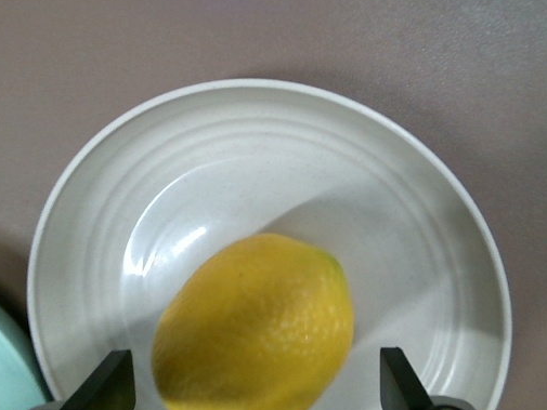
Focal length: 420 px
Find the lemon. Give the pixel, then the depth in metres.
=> [251, 335], 0.125 m
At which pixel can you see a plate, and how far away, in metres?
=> [260, 124], 0.164 m
